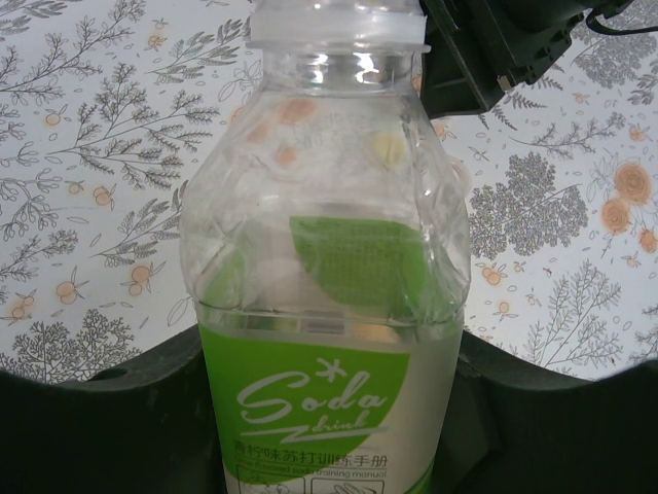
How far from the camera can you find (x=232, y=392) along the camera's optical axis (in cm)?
8.2

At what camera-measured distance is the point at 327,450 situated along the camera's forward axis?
3.20 inches

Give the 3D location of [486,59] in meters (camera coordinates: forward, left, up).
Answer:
(0.241, -0.098, 0.114)

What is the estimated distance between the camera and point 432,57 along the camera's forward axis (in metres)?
0.269

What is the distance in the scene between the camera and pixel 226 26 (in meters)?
0.326

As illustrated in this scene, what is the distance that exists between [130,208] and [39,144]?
0.077 metres

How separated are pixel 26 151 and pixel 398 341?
0.312 meters

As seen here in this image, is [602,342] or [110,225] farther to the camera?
[602,342]

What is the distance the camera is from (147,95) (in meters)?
0.303

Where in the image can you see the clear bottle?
(329, 237)

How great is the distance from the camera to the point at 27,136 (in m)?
0.281

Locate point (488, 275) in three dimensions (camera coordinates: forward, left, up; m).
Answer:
(0.327, -0.133, -0.022)

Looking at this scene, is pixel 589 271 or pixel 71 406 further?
pixel 589 271

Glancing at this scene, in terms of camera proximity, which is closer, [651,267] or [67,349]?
[67,349]

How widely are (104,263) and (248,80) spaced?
176 mm

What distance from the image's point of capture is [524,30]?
0.222m

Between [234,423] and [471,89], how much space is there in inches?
9.67

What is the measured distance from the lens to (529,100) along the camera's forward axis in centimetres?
37.0
